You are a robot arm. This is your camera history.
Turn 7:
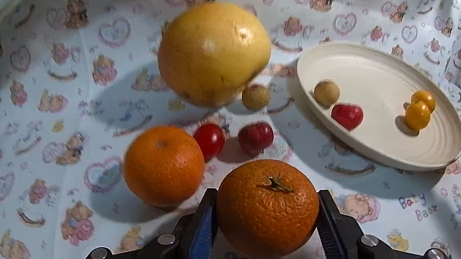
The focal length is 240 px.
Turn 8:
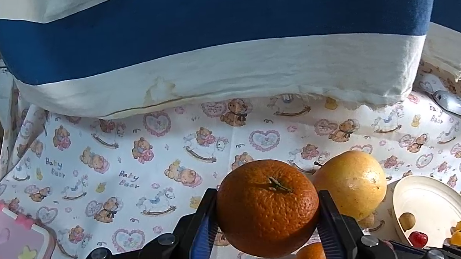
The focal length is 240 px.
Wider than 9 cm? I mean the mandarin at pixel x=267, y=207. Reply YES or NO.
NO.
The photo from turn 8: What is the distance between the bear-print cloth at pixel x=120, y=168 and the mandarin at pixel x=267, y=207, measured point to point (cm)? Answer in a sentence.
The segment joining the bear-print cloth at pixel x=120, y=168 and the mandarin at pixel x=267, y=207 has a length of 26.1 cm.
